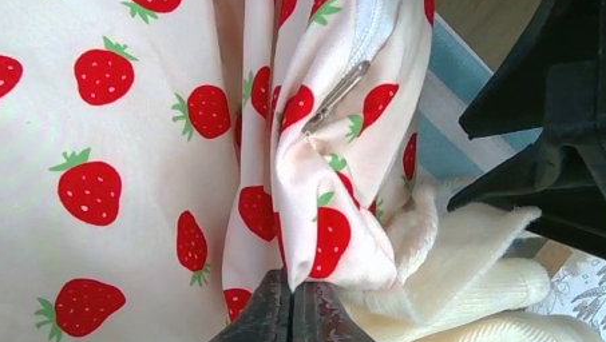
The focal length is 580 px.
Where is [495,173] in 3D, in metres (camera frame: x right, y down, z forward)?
(0.067, 0.001, 0.201)

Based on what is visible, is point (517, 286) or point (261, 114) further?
point (517, 286)

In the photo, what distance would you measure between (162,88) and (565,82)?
0.376 feet

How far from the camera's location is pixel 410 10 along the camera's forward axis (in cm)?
15.2

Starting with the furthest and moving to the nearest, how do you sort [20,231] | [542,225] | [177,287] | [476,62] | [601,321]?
[601,321] > [476,62] > [542,225] > [177,287] > [20,231]

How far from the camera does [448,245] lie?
0.597 feet

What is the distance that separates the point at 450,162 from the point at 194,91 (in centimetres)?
14.5

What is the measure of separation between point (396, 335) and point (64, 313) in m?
0.094

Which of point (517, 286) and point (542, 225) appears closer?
point (517, 286)

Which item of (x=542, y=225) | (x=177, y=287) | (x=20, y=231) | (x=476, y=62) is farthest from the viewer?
(x=476, y=62)

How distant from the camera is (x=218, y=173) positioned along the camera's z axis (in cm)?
18.6

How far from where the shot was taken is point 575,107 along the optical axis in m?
0.133

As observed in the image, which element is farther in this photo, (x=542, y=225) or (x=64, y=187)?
(x=542, y=225)

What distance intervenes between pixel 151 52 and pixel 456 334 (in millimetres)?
132

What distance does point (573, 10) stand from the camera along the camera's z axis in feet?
0.601

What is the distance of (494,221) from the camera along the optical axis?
194 mm

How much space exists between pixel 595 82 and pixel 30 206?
14.4 cm

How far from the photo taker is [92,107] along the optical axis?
0.168m

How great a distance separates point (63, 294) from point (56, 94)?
56mm

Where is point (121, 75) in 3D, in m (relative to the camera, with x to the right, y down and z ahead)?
(-0.054, -0.028, 0.175)

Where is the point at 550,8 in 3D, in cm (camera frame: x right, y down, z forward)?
(7.9, -5.2, 18.6)

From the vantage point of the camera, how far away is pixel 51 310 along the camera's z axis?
15.7cm

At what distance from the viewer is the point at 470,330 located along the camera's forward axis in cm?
18.5
